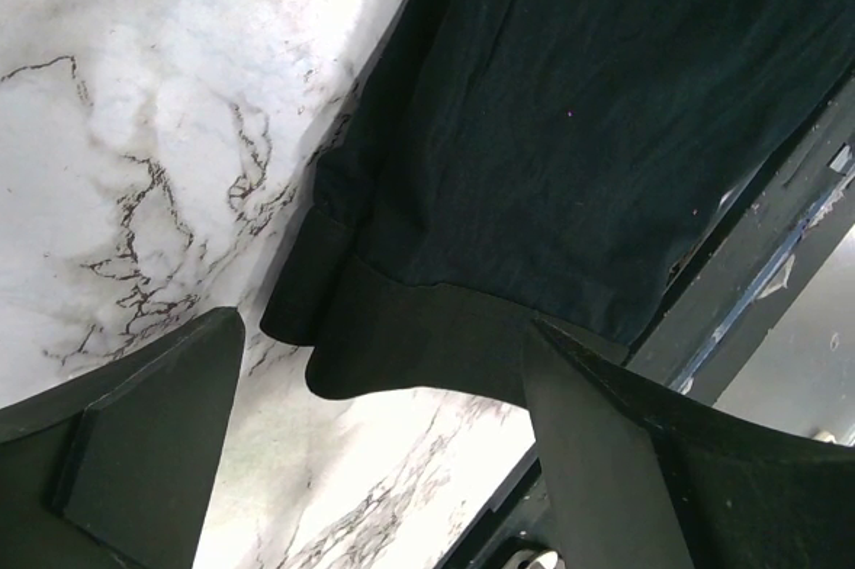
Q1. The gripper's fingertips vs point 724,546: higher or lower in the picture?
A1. The gripper's fingertips are higher in the picture.

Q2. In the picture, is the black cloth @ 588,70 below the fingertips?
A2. No.

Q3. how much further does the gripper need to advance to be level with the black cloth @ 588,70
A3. 83 mm forward.

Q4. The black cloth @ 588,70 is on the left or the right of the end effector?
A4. It's right for the black cloth @ 588,70.

